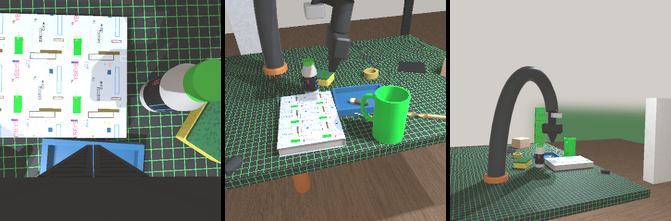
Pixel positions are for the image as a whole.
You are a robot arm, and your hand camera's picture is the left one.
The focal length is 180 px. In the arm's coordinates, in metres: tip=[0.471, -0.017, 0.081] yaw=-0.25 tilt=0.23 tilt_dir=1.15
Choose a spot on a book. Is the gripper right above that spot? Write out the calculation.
Book: at (35, 75)
Going straight down, the gripper lands at: (90, 136)
Offset right in the image ≈ -0.062 m
Offset up in the image ≈ 0.073 m
Image right, in the arm's axes = (cos(yaw), sin(yaw)) = (cos(-0.25), sin(-0.25)) = (0.969, -0.247)
Image up, in the arm's axes = (-sin(yaw), cos(yaw)) = (0.247, 0.969)
Move = offset right · image right + offset up · image up = -0.062 · (0.969, -0.247) + 0.073 · (0.247, 0.969) = (-0.042, 0.086) m
Target = tip + move = (0.471, -0.017) + (-0.042, 0.086) = (0.429, 0.069) m
Length of the move = √((-0.042)² + 0.086²) = 0.096 m
Lined up (within 0.02 m)? 0.096 ≥ 0.02, so no
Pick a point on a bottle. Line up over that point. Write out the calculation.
Bottle: at (188, 86)
Going straight down, the gripper lands at: (90, 136)
Offset right in the image ≈ 0.070 m
Offset up in the image ≈ 0.048 m
Image right, in the arm's axes = (cos(yaw), sin(yaw)) = (cos(-0.25), sin(-0.25)) = (0.969, -0.247)
Image up, in the arm's axes = (-sin(yaw), cos(yaw)) = (0.247, 0.969)
Move = offset right · image right + offset up · image up = 0.070 · (0.969, -0.247) + 0.048 · (0.247, 0.969) = (0.080, 0.029) m
Target = tip + move = (0.471, -0.017) + (0.080, 0.029) = (0.551, 0.012) m
Length of the move = √(0.080² + 0.029²) = 0.085 m
Lined up before the move (within 0.02 m)? 0.085 ≥ 0.02, so no
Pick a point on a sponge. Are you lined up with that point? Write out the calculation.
Sponge: at (216, 128)
Going straight down, the gripper lands at: (90, 136)
Offset right in the image ≈ 0.143 m
Offset up in the image ≈ 0.012 m
Image right, in the arm's axes = (cos(yaw), sin(yaw)) = (cos(-0.25), sin(-0.25)) = (0.969, -0.247)
Image up, in the arm's axes = (-sin(yaw), cos(yaw)) = (0.247, 0.969)
Move = offset right · image right + offset up · image up = 0.143 · (0.969, -0.247) + 0.012 · (0.247, 0.969) = (0.142, -0.024) m
Target = tip + move = (0.471, -0.017) + (0.142, -0.024) = (0.613, -0.041) m
Length of the move = √(0.142² + (-0.024)²) = 0.144 m
Lined up (within 0.02 m)? 0.144 ≥ 0.02, so no
